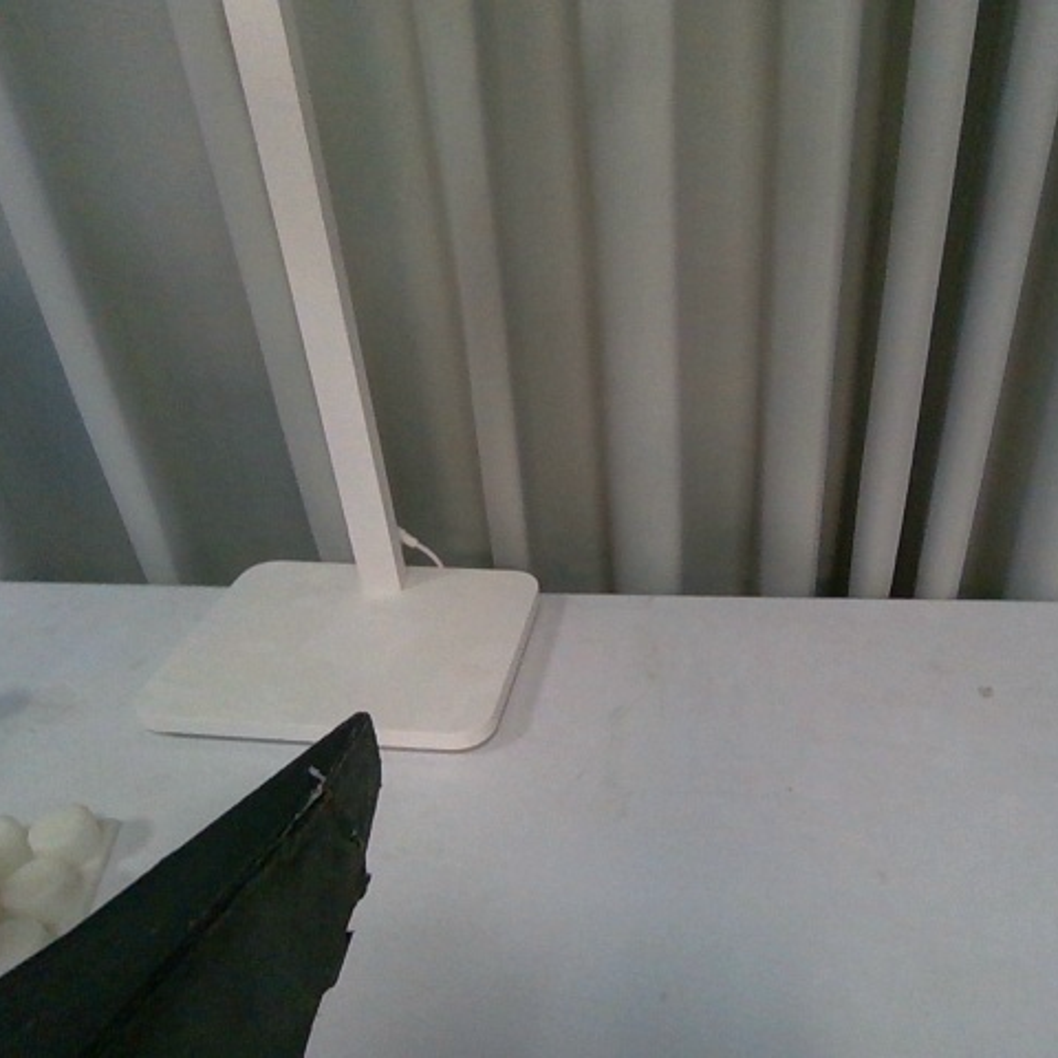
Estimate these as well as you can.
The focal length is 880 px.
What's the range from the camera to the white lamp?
about 52.1 cm
